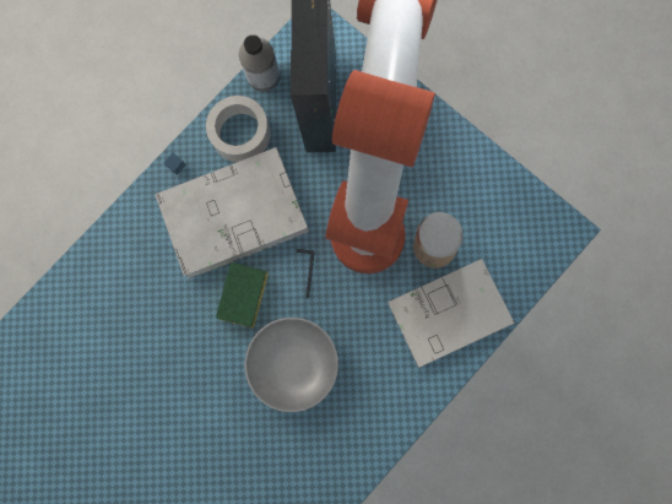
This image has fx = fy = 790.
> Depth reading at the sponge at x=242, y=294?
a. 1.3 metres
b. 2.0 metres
a.
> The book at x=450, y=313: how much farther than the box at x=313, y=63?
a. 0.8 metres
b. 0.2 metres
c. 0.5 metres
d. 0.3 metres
b.
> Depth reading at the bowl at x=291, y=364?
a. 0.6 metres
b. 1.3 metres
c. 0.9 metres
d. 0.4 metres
b.
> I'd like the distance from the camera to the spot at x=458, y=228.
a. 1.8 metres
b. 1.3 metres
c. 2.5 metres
b.
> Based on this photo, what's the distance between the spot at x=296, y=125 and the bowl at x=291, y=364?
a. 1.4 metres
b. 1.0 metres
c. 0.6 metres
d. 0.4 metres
d.
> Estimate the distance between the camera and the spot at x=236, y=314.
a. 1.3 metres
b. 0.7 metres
a.
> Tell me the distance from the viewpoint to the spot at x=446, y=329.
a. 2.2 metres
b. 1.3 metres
b.
